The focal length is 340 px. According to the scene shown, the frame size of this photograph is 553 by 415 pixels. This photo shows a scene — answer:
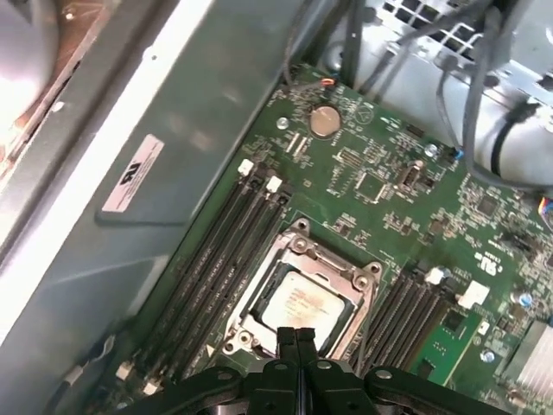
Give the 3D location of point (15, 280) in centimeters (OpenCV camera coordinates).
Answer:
(-6.1, 1.6, 8.0)

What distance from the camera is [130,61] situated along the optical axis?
8.1 cm

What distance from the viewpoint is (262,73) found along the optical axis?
0.194 metres

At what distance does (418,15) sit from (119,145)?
226 mm

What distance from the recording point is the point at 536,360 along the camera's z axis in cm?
21.3

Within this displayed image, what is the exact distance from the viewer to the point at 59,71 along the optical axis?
0.824 ft

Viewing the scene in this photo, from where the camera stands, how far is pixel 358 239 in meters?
0.227

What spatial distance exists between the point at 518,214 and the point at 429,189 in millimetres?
63

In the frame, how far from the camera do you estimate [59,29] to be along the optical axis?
25.2cm

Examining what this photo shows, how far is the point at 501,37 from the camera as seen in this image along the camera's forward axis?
0.158 m

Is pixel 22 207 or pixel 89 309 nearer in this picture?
pixel 22 207

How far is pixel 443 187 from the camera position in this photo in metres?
0.228

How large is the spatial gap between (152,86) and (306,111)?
0.161 metres

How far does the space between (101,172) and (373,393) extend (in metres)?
0.100

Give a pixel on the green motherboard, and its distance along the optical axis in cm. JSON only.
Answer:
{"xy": [389, 173], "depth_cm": 22.9}

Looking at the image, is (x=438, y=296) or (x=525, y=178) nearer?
(x=438, y=296)

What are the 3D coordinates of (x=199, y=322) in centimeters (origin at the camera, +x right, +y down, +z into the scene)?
(-5.0, 7.3, 22.5)
